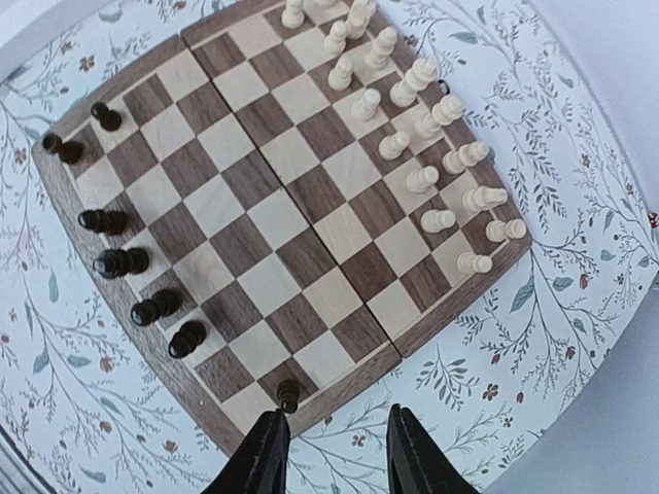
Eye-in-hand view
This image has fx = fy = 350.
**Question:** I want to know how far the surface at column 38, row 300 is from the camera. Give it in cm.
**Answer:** 21.0 centimeters.

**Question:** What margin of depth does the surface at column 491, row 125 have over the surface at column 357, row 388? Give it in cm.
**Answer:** 5.1 centimeters.

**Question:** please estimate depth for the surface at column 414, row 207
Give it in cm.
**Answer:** 23.4 centimeters.

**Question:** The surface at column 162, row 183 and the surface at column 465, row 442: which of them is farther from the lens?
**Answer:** The surface at column 465, row 442.

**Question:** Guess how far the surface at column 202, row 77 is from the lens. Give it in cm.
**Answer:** 21.1 centimeters.

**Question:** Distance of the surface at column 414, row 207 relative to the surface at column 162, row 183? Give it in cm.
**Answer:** 16.9 centimeters.

